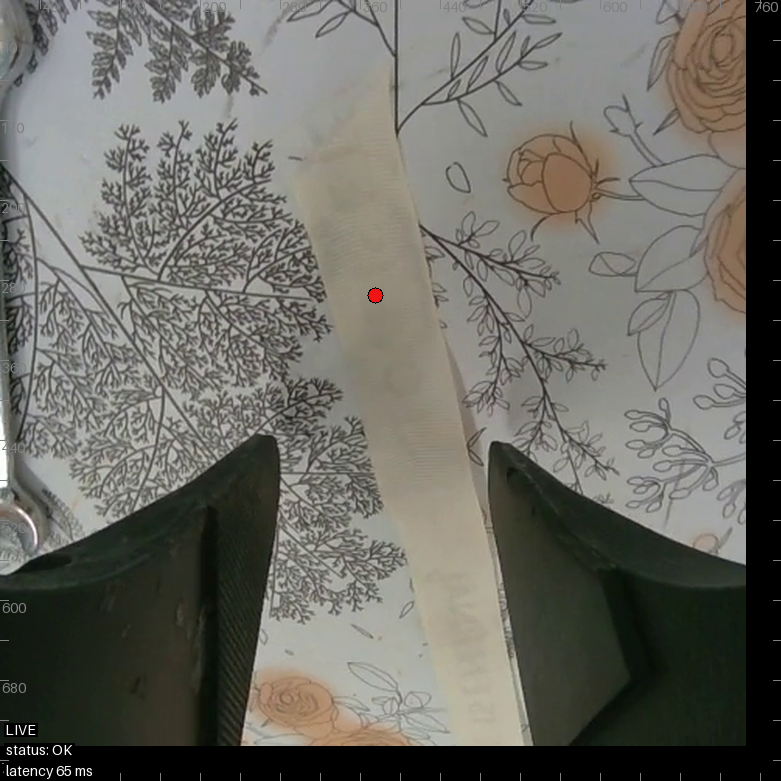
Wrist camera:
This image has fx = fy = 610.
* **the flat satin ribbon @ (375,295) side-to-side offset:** left by 0.2 centimetres
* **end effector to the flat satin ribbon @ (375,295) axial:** 2.4 centimetres
